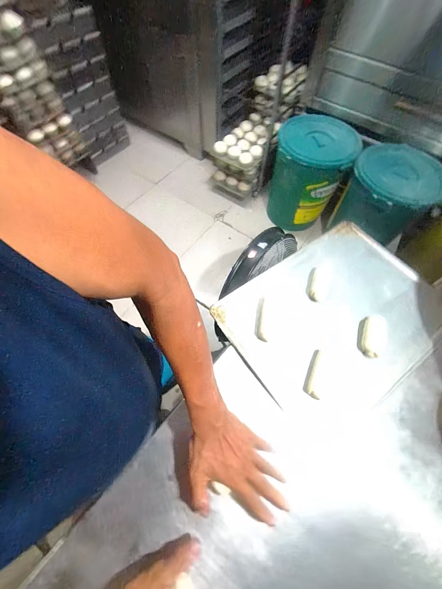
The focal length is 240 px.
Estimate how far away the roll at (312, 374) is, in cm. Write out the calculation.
Opposite edges: (316, 349), (314, 399)
Real size ≈ 9.5 cm
Apparent size = √((316 - 314)² + (399 - 349)²) = 50 px
Distance = focal length · real size / apparent size = 240 · 9.5 / 50 = 45.6 cm
